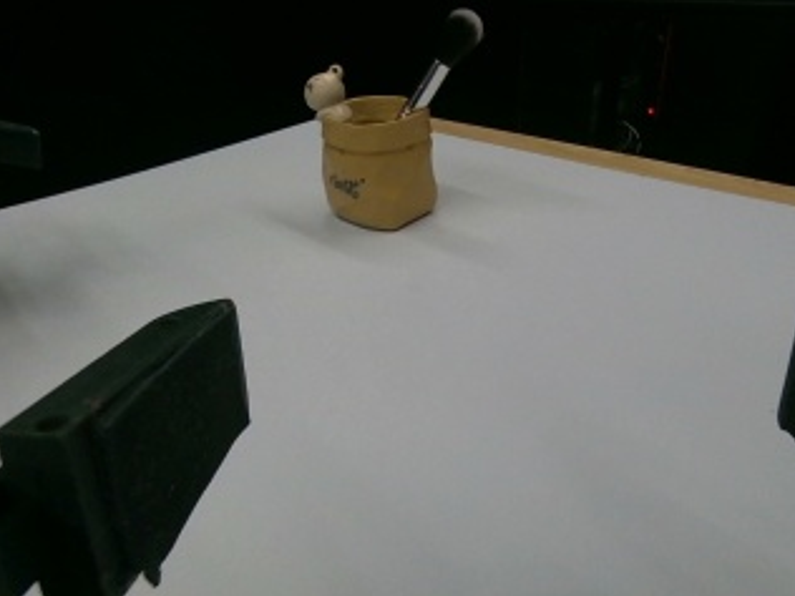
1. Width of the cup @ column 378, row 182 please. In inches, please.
3.0 in
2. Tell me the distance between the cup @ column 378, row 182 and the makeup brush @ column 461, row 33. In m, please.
0.109 m
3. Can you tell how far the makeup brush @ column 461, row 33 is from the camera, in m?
0.350 m
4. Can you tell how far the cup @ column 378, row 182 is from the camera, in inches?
14.5 in
